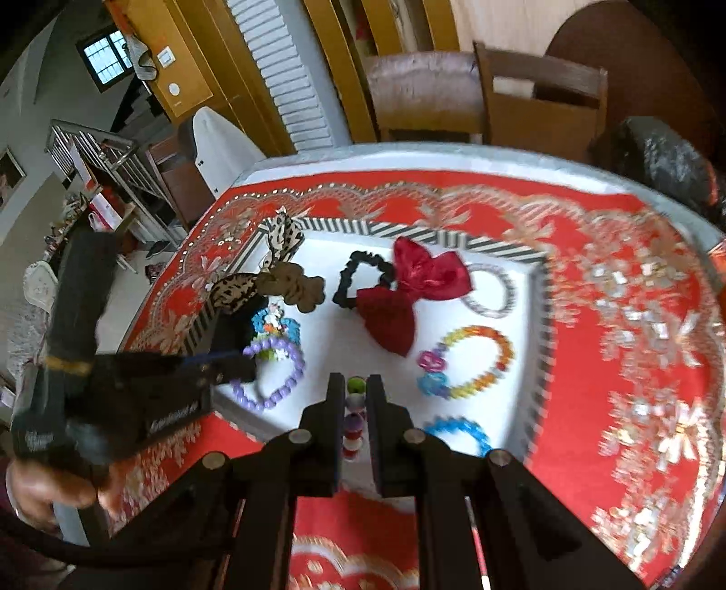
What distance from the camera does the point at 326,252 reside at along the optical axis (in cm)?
31.6

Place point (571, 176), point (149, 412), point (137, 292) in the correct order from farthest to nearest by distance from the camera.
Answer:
point (137, 292)
point (571, 176)
point (149, 412)

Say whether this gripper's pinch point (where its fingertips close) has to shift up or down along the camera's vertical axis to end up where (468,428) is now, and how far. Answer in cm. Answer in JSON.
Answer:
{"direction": "down", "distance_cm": 5.1}

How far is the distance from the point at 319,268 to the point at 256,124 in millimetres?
961

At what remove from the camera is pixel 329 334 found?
26.0cm

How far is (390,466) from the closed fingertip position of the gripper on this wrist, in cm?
5.9

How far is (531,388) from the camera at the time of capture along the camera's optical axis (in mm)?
171

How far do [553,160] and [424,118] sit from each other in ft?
1.700

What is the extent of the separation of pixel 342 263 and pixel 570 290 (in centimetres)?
24.6

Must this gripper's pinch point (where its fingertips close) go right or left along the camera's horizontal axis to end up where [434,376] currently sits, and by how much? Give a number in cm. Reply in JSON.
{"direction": "right", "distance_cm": 6.6}

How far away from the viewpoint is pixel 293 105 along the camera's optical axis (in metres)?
0.830

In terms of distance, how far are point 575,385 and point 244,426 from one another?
283 millimetres

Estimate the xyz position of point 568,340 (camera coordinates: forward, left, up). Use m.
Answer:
(0.192, -0.195, -0.027)

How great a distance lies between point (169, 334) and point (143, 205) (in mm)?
2102

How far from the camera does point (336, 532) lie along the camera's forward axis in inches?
6.52

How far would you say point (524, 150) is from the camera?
1.846 ft

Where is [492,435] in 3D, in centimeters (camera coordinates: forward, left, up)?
(17.5, -10.7, -9.4)

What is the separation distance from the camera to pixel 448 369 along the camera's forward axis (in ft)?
0.695

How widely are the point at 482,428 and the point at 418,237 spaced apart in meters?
0.184

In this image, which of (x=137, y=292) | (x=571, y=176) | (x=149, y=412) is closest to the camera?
(x=149, y=412)

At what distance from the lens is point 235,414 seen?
23.4 cm

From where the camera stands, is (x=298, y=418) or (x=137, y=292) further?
(x=137, y=292)

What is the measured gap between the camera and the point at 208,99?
745 mm

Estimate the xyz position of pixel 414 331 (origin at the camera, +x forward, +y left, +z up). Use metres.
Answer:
(0.230, -0.053, -0.018)

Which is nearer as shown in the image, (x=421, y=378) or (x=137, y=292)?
(x=421, y=378)

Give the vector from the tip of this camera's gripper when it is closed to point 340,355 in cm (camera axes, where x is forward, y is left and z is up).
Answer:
(11.7, 1.1, -0.4)
